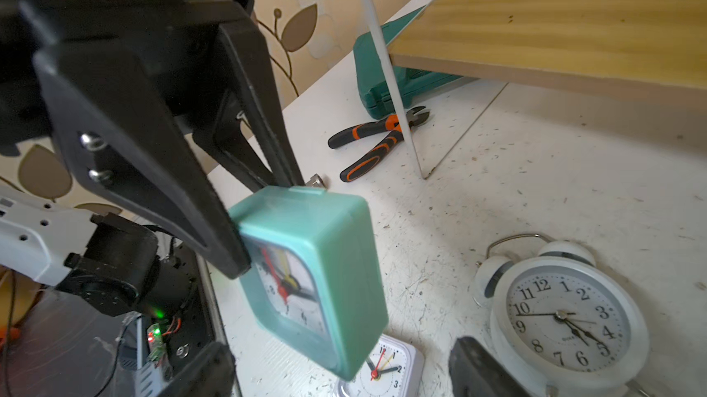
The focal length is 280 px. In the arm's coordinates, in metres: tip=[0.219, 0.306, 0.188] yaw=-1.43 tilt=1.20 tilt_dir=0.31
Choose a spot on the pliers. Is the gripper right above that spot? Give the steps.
Pliers: at (367, 129)
Where the gripper would land: (338, 358)
Offset right in the image ≈ -0.021 m (measured parallel to the ground, though from here the point appears right of the landing spot)
Offset up in the image ≈ 0.320 m
Image right, in the arm's axes = (cos(yaw), sin(yaw)) = (cos(-1.43), sin(-1.43)) = (0.140, -0.990)
Image up, in the arm's axes = (-sin(yaw), cos(yaw)) = (0.990, 0.140)
Move = offset right × image right + offset up × image up = -0.021 × (0.140, -0.990) + 0.320 × (0.990, 0.140) = (0.314, 0.066) m
New position = tip + move = (0.219, 0.306) + (0.314, 0.066) = (0.533, 0.372) m
Distance to move = √(0.314² + 0.066²) = 0.321 m
Lined up (within 0.02 m)? 0.321 ≥ 0.02, so no
